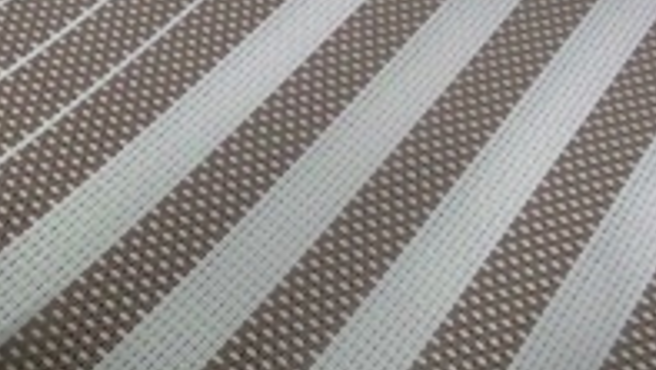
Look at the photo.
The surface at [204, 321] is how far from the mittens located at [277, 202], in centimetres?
The camera can't see the mittens from here.
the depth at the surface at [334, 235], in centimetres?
11.9 centimeters
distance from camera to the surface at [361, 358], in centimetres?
11.0 centimeters
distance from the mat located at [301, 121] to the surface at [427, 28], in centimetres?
3.4 centimeters
